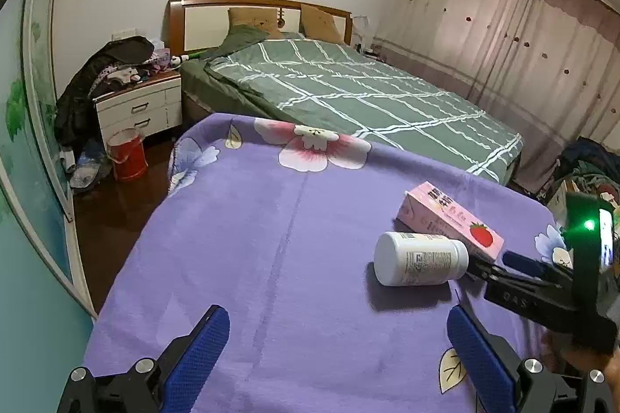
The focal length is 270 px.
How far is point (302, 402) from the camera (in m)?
0.154
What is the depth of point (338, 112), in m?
0.952
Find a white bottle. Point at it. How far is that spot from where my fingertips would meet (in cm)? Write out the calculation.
Where the fingertips would meet: pixel (334, 305), depth ≈ 13.1 cm
White bottle: pixel (406, 259), depth ≈ 21.0 cm
Ahead = object depth - fingertip depth = 21.0 - 13.1 = 7.9 cm
Right of the fingertips ≈ 5.8 cm
Down from the fingertips ≈ -1.5 cm
Total distance = √(ahead² + right² + down²) = √(7.9² + 5.8² + (-1.5)²) = 9.9 cm
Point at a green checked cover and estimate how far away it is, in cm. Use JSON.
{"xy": [316, 83], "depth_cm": 119.8}
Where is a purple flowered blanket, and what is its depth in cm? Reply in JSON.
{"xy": [338, 402], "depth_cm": 16.0}
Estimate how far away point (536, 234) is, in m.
0.360
